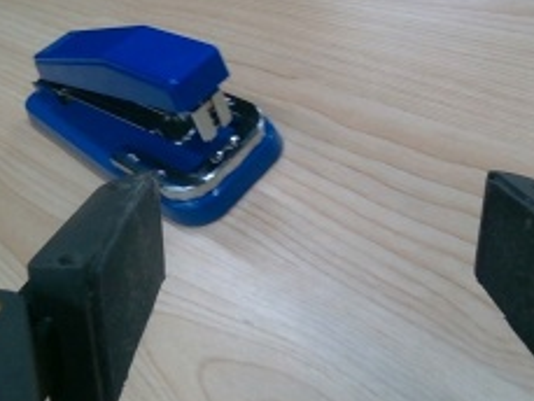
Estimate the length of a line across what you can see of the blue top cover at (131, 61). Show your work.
Physical span ≈ 2.8 cm
Endpoints: (123, 98), (141, 25)
Span in the image = √((141 − 123)² + (98 − 25)²) = 75 px
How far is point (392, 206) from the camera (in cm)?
18.3
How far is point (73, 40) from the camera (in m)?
0.222
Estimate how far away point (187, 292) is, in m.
0.175
